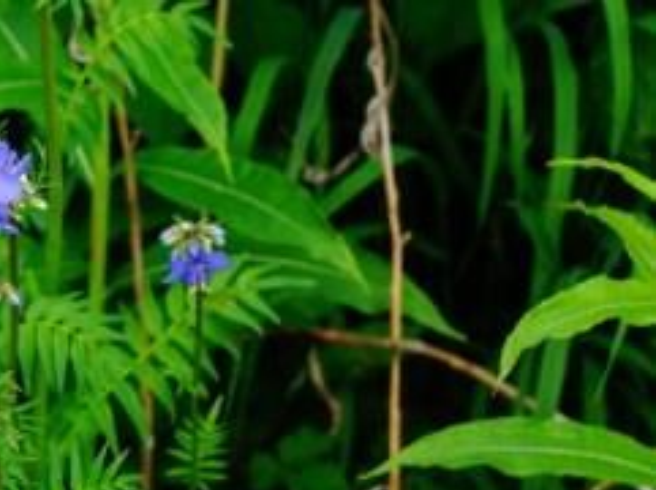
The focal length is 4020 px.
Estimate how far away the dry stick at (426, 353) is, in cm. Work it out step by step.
Endpoints: (306, 332), (539, 406)
True size ≈ 8.9 cm
Apparent size = √((539 − 306)² + (406 − 332)²) = 244 px
Depth = focal length × true size / apparent size = 4020 × 8.9 / 244 = 146.6 cm
